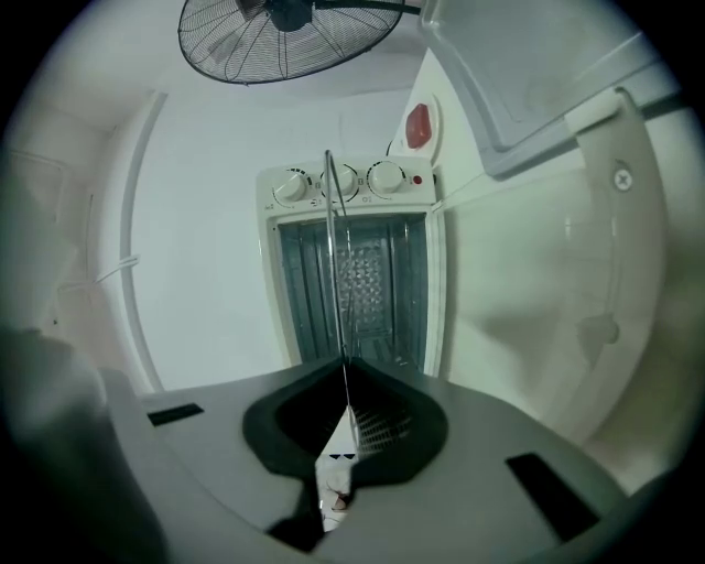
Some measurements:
Give the depth of the point at column 275, row 205 relative to the camera. Answer in a sentence. Answer: From the viewpoint of this photo, the point at column 275, row 205 is 7.7 inches away.
i need the depth for the point at column 323, row 221
Answer in a sentence. Answer: The depth of the point at column 323, row 221 is 9.1 inches.
Check whether the point at column 458, row 305 lies at a greater depth than the point at column 230, row 259. (Y/N) Answer: N
Estimate the real-world distance between the point at column 275, row 205 and the point at column 323, row 221. Answer in a sentence. Answer: Measured point to point, the point at column 275, row 205 and the point at column 323, row 221 are 2.7 inches apart.
Which of the point at column 202, row 311 or the point at column 434, row 164 is the shorter distance from the camera? Answer in a sentence. Answer: Out of the point at column 202, row 311 and the point at column 434, row 164, closest to the camera is the point at column 434, row 164.
Can you tell how far the point at column 399, row 348 is from the camera? Answer in a sentence. Answer: The range from the camera to the point at column 399, row 348 is 15.9 inches.
So how far is the point at column 458, row 305 from the point at column 434, row 164? Answer in a sentence. Answer: The point at column 434, row 164 lies at a distance from the point at column 458, row 305 of about 8.6 inches.
